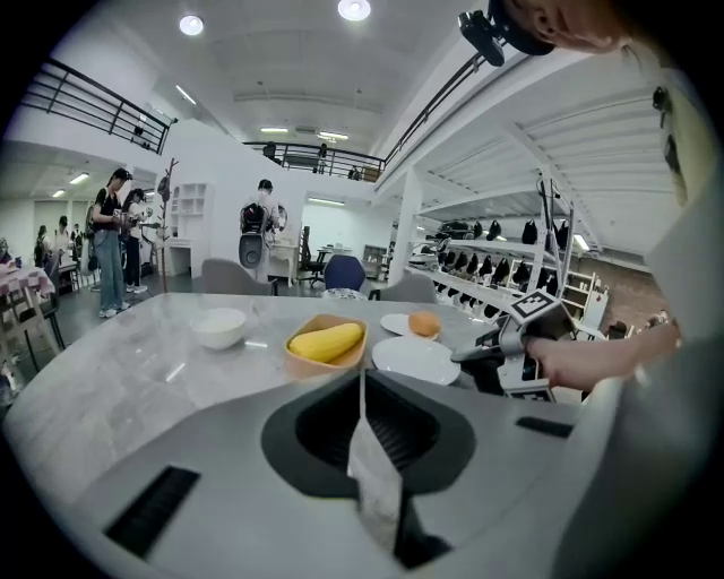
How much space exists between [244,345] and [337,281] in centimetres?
143.0

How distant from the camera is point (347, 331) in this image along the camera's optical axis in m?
0.305

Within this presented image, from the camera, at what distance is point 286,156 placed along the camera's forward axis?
363.1 cm

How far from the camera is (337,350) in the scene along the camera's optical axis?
26.1 cm

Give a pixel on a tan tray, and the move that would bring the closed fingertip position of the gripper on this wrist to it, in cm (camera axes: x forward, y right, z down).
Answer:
(296,361), offset (10.2, -9.7, 4.4)

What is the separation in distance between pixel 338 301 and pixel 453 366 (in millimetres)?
422

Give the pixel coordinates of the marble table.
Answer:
(126, 386)

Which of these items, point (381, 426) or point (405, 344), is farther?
point (405, 344)

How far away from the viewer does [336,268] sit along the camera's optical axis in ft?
5.530

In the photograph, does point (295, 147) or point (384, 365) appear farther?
point (295, 147)

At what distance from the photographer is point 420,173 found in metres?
2.436

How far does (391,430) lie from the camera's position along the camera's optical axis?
7.5cm

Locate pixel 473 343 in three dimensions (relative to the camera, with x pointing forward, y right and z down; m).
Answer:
(0.249, 0.183, 0.090)

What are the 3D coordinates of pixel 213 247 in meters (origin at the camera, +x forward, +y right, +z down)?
(2.538, -2.783, -0.784)

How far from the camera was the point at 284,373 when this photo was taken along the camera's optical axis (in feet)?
0.755

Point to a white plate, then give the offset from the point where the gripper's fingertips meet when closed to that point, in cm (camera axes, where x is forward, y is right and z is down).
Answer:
(413, 361), offset (19.7, 8.9, 8.5)

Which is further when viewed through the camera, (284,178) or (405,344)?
(284,178)

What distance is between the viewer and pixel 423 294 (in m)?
1.219

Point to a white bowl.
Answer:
(217, 329)

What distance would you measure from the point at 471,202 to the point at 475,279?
95.7 centimetres

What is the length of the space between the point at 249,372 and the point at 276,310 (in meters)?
0.246
